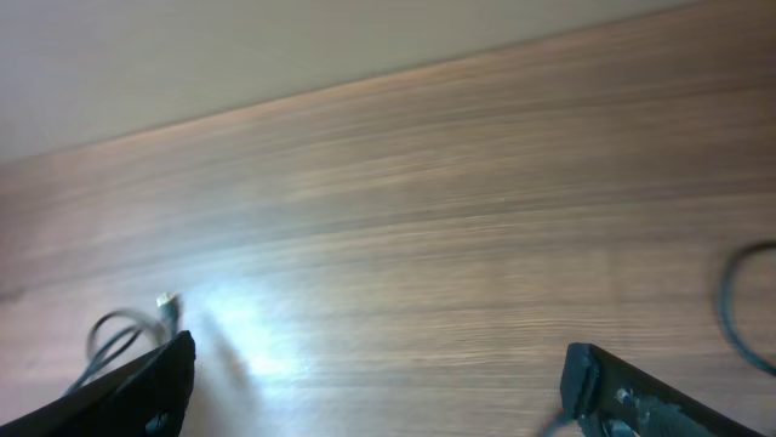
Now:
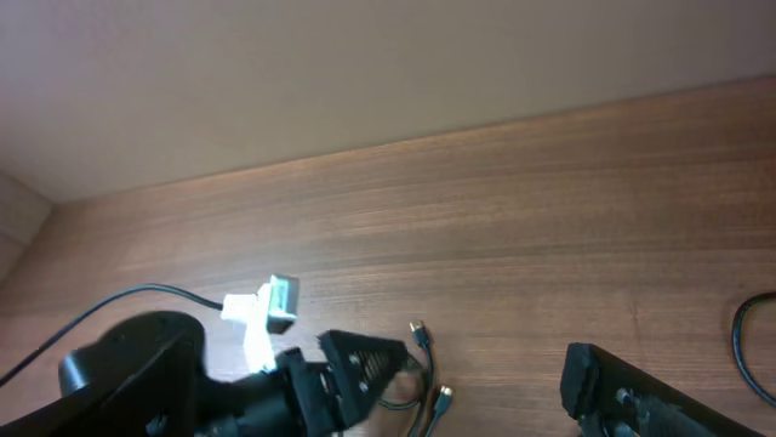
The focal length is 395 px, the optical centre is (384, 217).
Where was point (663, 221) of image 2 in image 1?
[646, 166]
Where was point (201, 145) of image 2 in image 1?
[108, 99]
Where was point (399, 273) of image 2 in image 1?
[352, 242]
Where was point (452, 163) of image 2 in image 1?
[408, 107]
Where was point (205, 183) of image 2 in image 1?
[123, 145]
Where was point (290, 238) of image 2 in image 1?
[225, 206]
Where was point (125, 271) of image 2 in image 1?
[36, 256]
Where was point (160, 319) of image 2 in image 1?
moved
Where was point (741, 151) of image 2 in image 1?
[732, 79]
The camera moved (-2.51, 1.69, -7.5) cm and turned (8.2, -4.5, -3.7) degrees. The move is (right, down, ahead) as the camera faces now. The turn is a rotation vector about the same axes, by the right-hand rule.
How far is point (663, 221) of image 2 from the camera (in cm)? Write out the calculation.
In image 1: (646, 166)
Lens distortion: small
With the camera's turn undone = (646, 166) rotated by (-8.2, 4.5, 3.7) degrees = (693, 240)
Parallax in x = 693 − 663 = 30 px
Pixels from centre = 693 − 384 = 309 px
Depth = (focal length × move right − pixels from centre × move ahead) ÷ parallax = (395 × (-2.51) − 309 × (-7.5)) ÷ 30 = (-991.45 − (-2317.5)) ÷ 30 = 1326.05 ÷ 30 = 44.2 cm
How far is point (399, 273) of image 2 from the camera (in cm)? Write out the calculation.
In image 1: (352, 242)
Lens distortion: small
With the camera's turn undone = (352, 242) rotated by (-8.2, 4.5, 3.7) degrees = (379, 298)
Parallax in y = 298 − 273 = 25 px
Pixels from centre = 298 − 217 = 81 px
Depth = (focal length × move down − pixels from centre × move ahead) ÷ parallax = (395 × 1.69 − 81 × (-7.5)) ÷ 25 = (667.55 − (-607.5)) ÷ 25 = 1275.05 ÷ 25 = 51.0 cm
